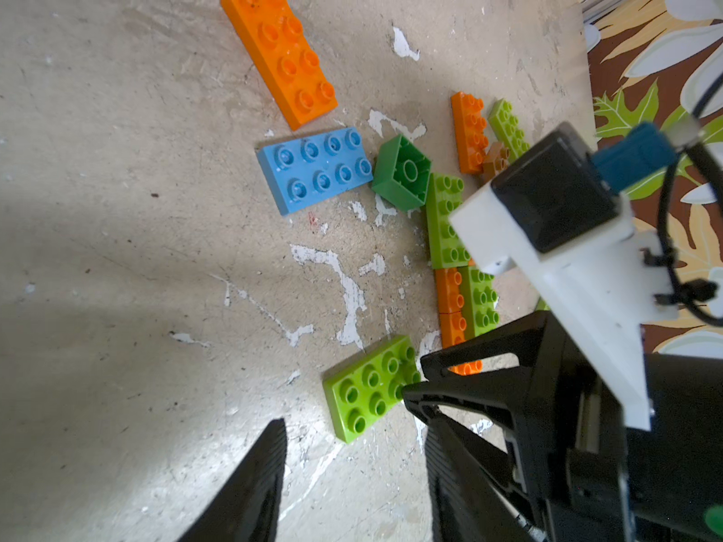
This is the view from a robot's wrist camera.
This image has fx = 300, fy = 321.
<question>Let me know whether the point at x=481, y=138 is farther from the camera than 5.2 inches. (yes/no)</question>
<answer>Yes.</answer>
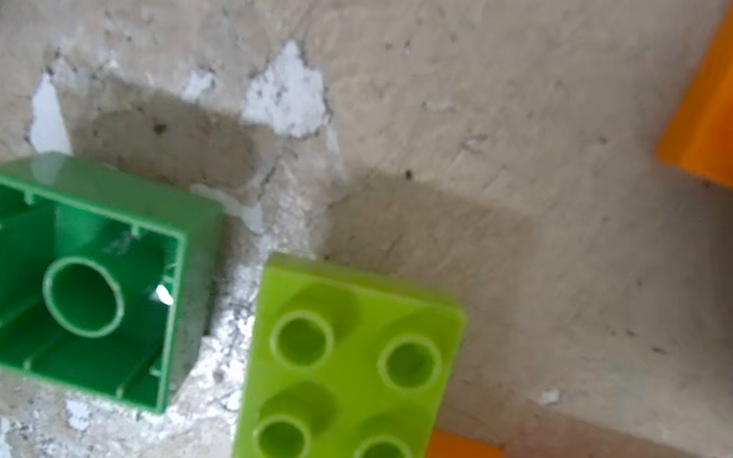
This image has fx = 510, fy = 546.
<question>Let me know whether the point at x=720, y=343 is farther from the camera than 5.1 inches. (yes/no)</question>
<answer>No.</answer>
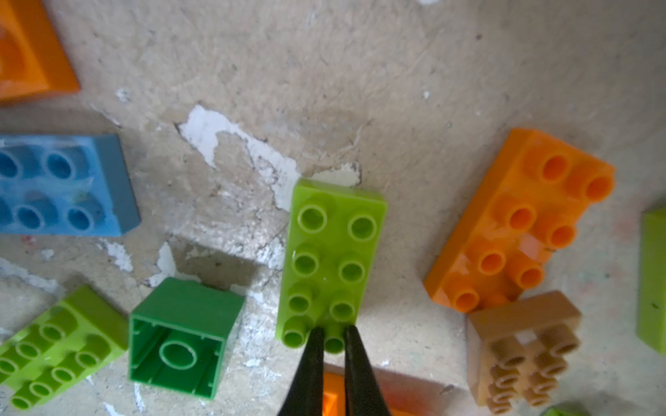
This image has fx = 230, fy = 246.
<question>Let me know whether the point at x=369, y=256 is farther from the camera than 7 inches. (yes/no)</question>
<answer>No.</answer>
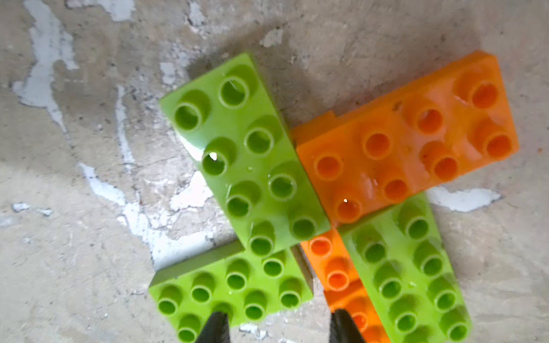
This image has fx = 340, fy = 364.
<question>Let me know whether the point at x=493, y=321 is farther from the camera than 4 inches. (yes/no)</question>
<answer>Yes.</answer>
